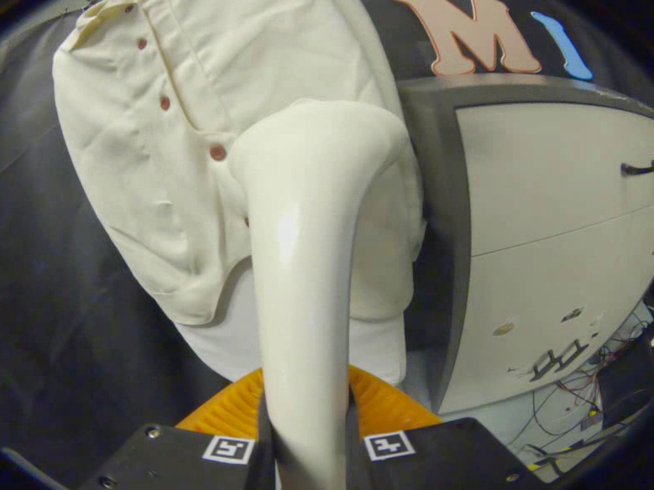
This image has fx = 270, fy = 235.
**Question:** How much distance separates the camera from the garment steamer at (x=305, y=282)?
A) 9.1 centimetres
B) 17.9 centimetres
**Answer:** A) 9.1 centimetres

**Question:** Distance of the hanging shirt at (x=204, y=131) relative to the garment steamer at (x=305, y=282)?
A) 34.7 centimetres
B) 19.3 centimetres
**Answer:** B) 19.3 centimetres

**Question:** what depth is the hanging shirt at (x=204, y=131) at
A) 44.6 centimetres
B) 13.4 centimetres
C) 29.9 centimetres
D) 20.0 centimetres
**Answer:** D) 20.0 centimetres

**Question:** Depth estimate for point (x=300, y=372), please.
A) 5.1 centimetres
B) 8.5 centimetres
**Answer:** B) 8.5 centimetres

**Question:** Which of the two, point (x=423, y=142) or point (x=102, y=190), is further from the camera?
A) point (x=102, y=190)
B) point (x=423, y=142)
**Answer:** A) point (x=102, y=190)

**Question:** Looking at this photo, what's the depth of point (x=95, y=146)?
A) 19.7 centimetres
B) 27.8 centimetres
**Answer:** A) 19.7 centimetres

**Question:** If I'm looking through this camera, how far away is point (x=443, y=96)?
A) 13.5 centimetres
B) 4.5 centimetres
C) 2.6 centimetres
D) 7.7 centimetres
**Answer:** A) 13.5 centimetres

